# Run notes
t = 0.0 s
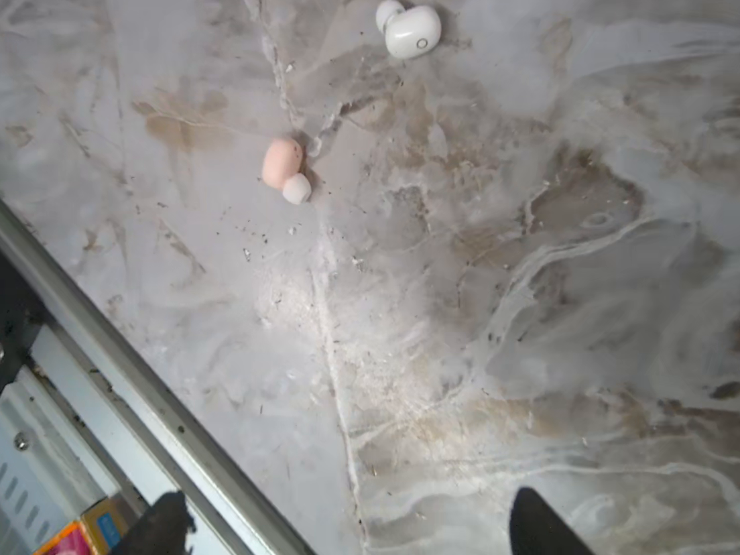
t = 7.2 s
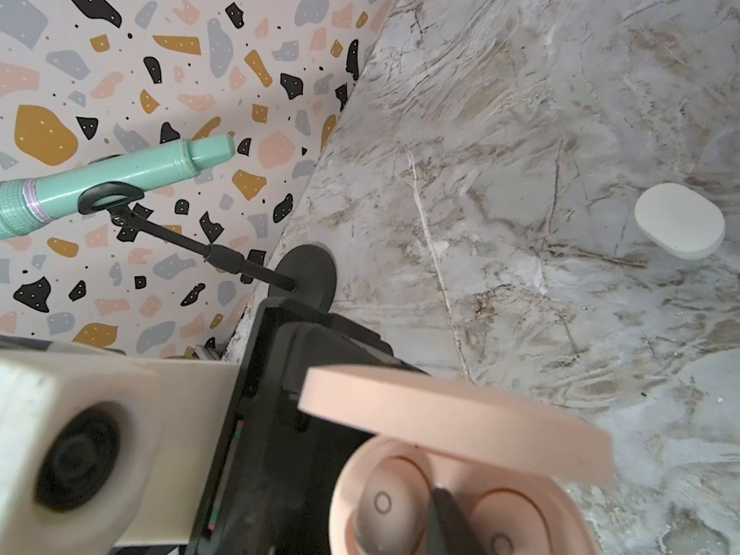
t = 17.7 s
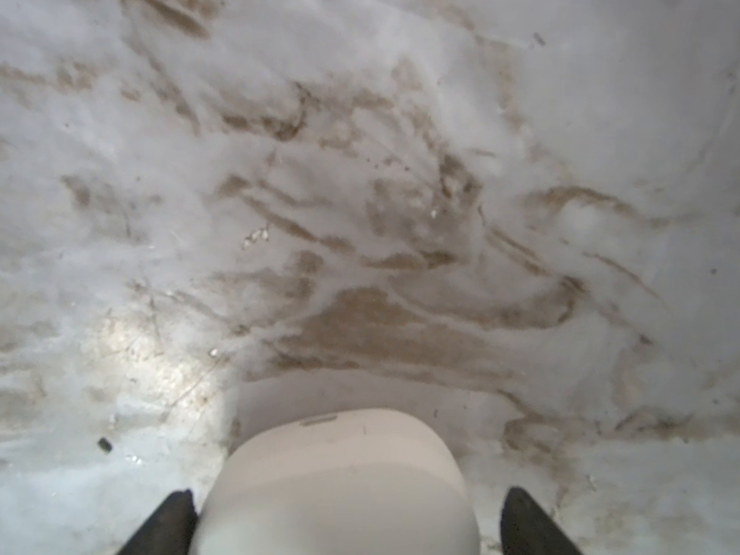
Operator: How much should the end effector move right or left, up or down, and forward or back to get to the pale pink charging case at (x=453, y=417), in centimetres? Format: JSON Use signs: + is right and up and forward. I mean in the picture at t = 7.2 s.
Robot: {"right_cm": 1.7, "up_cm": 3.5, "forward_cm": -0.9}
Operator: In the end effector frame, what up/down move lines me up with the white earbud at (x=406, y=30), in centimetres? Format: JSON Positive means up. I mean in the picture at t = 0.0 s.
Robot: {"up_cm": 8.3}
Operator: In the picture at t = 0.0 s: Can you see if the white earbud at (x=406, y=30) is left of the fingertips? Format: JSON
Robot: {"estimate": false}
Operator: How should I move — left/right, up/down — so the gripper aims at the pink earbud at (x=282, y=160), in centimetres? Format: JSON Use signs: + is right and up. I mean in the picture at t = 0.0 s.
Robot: {"right_cm": -2.6, "up_cm": 3.7}
